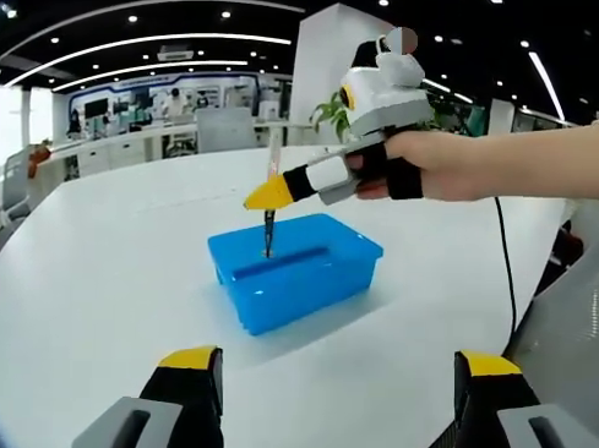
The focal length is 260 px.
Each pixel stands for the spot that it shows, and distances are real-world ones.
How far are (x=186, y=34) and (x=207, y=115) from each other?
343.1 cm

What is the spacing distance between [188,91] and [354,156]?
5201 millimetres

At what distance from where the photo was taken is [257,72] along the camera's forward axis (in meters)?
4.43

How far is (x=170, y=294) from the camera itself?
0.883 ft

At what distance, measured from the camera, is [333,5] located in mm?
2266

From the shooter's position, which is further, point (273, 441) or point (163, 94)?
point (163, 94)

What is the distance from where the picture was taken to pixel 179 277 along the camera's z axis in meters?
0.30

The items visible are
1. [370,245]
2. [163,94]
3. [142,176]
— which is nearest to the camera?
[370,245]

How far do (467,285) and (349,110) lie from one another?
0.894 feet

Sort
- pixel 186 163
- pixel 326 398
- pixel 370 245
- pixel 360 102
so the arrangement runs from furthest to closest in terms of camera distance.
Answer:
pixel 186 163
pixel 370 245
pixel 360 102
pixel 326 398

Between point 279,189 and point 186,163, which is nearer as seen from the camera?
point 279,189

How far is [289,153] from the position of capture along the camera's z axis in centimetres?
106.4

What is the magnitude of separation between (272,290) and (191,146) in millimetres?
4395

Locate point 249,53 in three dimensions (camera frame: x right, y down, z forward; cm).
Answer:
(-111.8, -330.8, 420.8)

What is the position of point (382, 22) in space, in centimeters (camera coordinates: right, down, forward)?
(94.1, -262.0, 245.9)

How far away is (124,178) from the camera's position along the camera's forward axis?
0.72 meters

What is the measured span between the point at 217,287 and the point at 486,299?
1.117ft

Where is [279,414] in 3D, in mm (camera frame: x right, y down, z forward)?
(-21, 140, 154)

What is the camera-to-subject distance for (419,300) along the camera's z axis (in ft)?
0.89

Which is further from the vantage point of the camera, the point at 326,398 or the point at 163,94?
the point at 163,94

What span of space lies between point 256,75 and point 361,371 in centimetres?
529.1

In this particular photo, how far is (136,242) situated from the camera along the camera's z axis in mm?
366

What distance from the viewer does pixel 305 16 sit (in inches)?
111.06
